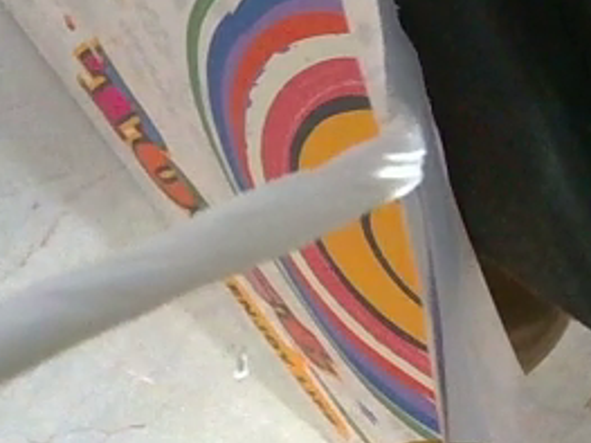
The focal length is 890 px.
Camera-to-point at 531,225 range?
Answer: ~4.6 in
Which object has the greater depth, the point at 171,367 or the point at 526,187?
Answer: the point at 171,367
Tell me the depth offset from the point at 405,21 to the point at 589,399.
Answer: ~9.9 in
Say the depth of the point at 131,327.
Answer: ~12.3 in
At what distance from the camera does the point at 16,428 appear?
Answer: ~11.9 in
